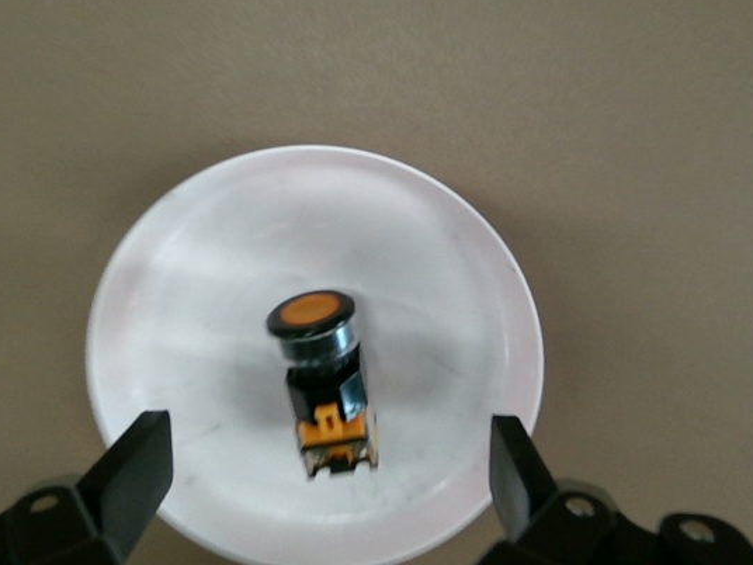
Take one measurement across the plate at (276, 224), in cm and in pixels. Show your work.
Actual size ≈ 18.7 cm
Edge pixels: (87, 355), (541, 355)
Apparent size = 541 - 87 = 454 px
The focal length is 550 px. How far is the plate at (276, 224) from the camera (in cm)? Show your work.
Depth = focal length * actual size / apparent size = 550 * 18.7 / 454 = 22.7 cm
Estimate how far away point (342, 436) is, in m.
0.21
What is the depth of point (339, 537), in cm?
24.6
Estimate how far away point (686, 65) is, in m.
0.22
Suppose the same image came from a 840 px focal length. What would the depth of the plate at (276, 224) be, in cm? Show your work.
Depth = focal length * actual size / apparent size = 840 * 18.7 / 454 = 34.6 cm
